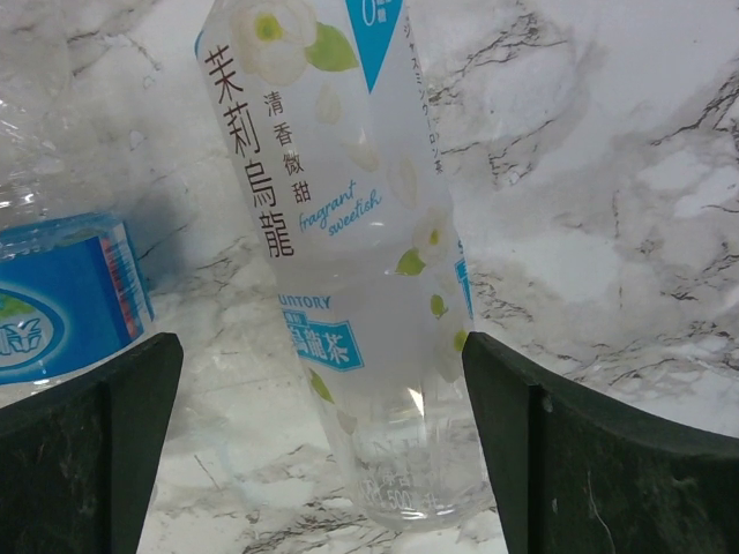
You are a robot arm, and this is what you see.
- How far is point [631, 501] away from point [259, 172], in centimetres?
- ~10.8 cm
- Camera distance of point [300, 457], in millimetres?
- ~232 mm
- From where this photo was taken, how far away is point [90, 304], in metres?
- ~0.150 m
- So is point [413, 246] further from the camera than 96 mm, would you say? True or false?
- true
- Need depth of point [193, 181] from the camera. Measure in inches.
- ~7.4 in
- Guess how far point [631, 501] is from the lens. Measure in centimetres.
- ~6.8 cm
